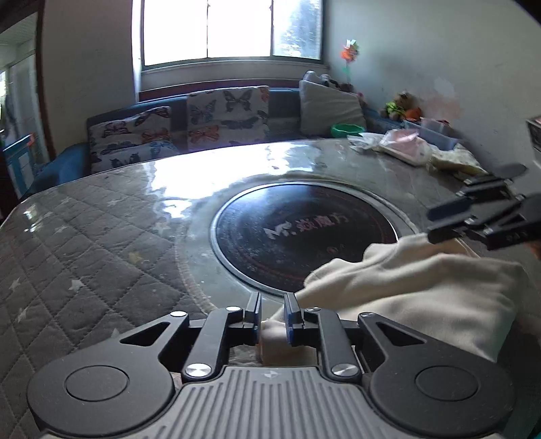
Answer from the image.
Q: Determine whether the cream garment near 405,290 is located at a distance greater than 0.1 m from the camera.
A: yes
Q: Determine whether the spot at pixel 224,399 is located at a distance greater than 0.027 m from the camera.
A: yes
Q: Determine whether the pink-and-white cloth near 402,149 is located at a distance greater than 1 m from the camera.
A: no
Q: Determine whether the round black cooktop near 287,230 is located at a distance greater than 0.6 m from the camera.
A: no
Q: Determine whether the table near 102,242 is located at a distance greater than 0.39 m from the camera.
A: no
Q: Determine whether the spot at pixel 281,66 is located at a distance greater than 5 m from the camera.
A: no
